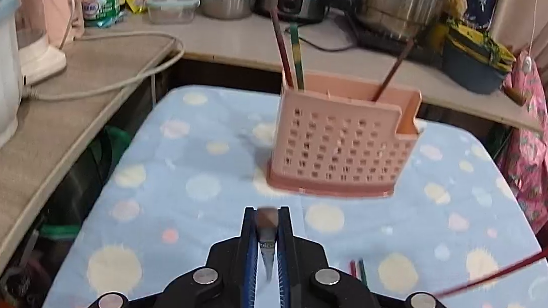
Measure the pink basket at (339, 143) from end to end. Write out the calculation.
True span ≈ 15.8 cm
Edge pixels: (335, 195), (356, 79)
Span in the image = √((356 - 335)² + (195 - 79)²) = 118 px
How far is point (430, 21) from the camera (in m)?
0.776
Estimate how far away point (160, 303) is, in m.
0.062
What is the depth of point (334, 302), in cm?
6.7
